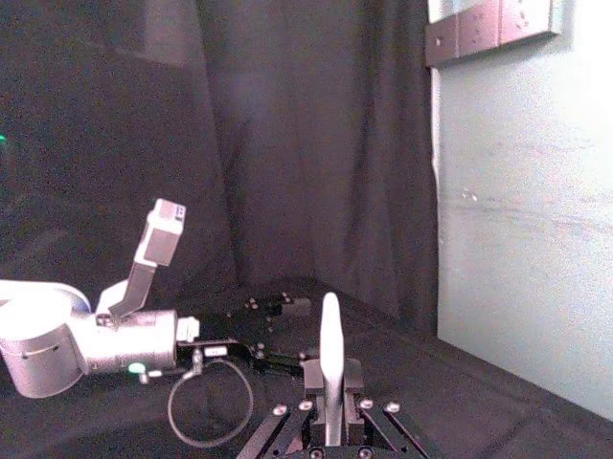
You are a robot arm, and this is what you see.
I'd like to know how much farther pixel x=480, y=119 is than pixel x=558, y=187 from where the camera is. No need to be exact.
About 0.11 m.
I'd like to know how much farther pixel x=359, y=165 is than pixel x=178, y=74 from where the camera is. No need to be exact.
About 0.16 m.
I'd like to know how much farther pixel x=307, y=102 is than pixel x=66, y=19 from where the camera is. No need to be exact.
About 0.19 m.
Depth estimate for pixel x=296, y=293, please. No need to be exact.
About 0.84 m.
